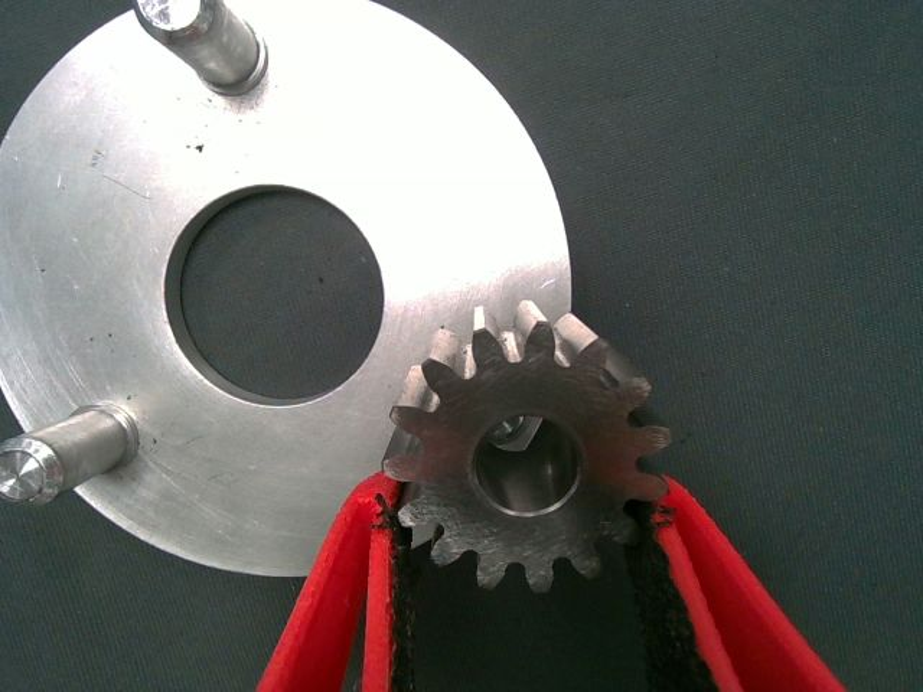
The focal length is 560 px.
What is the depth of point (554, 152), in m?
0.130
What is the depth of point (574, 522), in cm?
8.0
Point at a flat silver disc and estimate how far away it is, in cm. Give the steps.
Position in the image: (137, 276)
Opposite edges: (97, 402), (450, 49)
Apparent size = √((450 - 97)² + (402 - 49)²) = 499 px
Real size ≈ 11.4 cm
Distance = focal length × real size / apparent size = 560 × 11.4 / 499 = 12.8 cm
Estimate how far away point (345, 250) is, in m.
0.131
